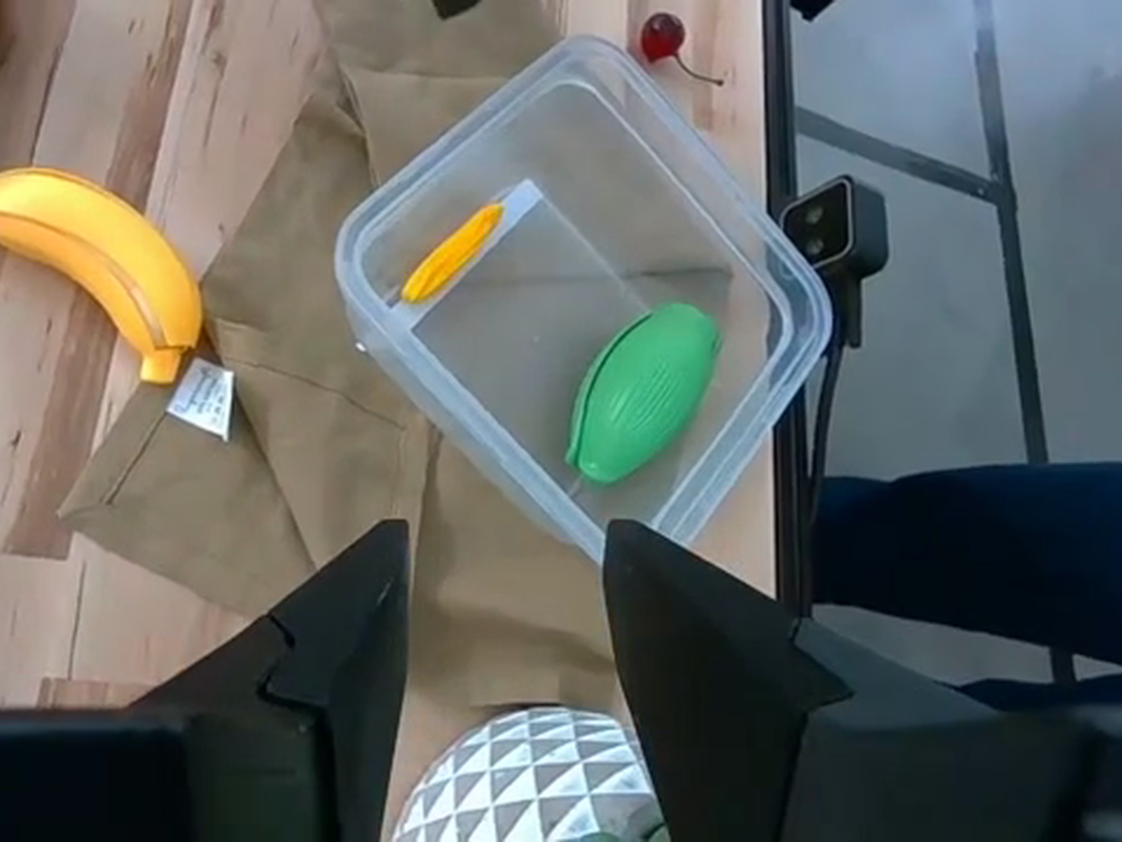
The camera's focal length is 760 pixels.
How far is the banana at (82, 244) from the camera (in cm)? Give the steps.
Real size ≈ 8.9 cm
Endpoints: (1, 173), (194, 343)
Size in pixels = sqrt((194 - 1)^2 + (343 - 173)^2) = 257 px
Depth = focal length * real size / size in pixels = 760 * 8.9 / 257 = 26.3 cm
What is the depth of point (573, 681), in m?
0.323
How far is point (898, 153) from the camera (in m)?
1.882
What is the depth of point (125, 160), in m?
0.308
